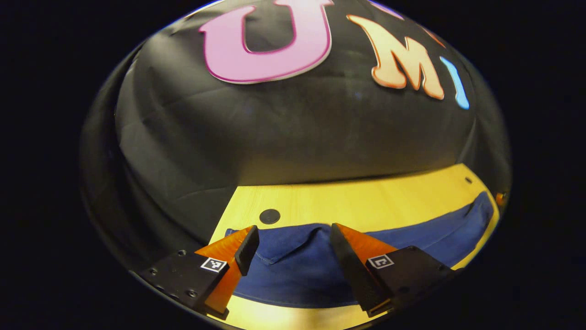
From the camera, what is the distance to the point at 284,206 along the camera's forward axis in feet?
1.373

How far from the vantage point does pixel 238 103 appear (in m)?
0.261

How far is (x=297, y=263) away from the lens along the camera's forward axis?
0.239 m

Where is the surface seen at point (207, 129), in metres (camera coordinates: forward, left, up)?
(0.302, 0.207, 0.105)

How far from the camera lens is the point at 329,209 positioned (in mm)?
393

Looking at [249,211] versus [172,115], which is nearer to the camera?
[172,115]

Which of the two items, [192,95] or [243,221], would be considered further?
[243,221]

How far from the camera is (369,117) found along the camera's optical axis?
0.861ft

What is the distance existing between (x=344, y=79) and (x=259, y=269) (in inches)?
18.04

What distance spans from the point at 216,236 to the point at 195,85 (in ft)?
1.409

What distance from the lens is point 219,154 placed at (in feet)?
1.170

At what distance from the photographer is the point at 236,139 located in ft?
1.060

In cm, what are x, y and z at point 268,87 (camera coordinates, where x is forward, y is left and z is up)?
(23.6, 4.6, 17.1)

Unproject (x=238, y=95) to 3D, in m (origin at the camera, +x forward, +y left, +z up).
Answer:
(0.248, 0.108, 0.163)

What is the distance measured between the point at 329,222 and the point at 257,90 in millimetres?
385

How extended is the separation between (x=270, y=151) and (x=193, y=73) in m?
0.293

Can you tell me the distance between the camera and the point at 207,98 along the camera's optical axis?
0.814 ft

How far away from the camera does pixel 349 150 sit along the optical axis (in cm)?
32.9

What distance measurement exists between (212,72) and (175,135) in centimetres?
22.9

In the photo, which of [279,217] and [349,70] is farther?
[279,217]

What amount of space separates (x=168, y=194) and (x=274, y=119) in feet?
1.721
